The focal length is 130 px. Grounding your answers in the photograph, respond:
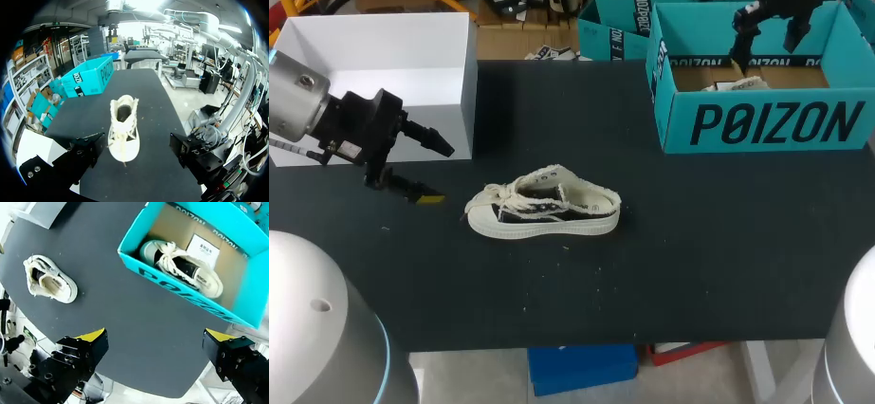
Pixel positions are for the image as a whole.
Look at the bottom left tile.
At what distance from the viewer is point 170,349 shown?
39.6 cm

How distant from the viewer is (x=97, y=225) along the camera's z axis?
1.236 ft

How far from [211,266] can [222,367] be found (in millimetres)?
389

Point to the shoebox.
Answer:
(171,287)

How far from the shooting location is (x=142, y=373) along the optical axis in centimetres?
40.9

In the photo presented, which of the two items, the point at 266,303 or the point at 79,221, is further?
the point at 79,221

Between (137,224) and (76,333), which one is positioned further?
(76,333)

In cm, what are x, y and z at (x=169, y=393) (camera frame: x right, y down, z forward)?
(11.8, 36.2, 41.3)

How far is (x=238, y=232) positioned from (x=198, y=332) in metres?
0.363

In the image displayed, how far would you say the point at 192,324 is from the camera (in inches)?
15.15

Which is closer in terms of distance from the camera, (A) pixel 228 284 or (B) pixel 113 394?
(A) pixel 228 284

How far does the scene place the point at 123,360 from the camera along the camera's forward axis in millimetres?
407

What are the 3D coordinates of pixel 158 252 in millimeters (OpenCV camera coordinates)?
(59, -130, 315)

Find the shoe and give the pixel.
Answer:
(51, 278)

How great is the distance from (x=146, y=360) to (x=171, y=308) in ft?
0.628

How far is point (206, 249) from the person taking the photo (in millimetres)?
361

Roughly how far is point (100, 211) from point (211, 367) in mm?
1532

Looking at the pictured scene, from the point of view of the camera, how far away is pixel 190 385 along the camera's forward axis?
406mm

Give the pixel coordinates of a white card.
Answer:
(205, 250)

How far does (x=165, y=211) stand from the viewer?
0.353 meters
